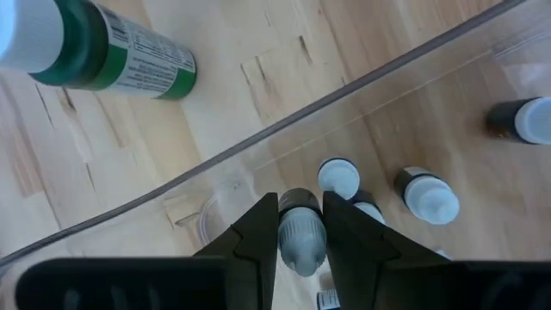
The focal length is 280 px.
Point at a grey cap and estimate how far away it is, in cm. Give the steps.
Pixel: (301, 232)
Edge pixels: (302, 207), (302, 275)
Apparent size = 275 - 207 = 68 px
True size ~ 2.2 cm
Depth = focal length * true size / apparent size = 280 * 2.2 / 68 = 9.1 cm
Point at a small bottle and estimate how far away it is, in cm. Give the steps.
Pixel: (431, 201)
Edge pixels: (411, 211), (442, 180)
Apparent size = sqrt((442 - 411)**2 + (211 - 180)**2) = 44 px
True size ~ 1.7 cm
Depth = focal length * true size / apparent size = 280 * 1.7 / 44 = 10.8 cm
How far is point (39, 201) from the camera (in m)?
0.209
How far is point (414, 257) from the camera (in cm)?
6.0
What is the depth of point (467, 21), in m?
0.134
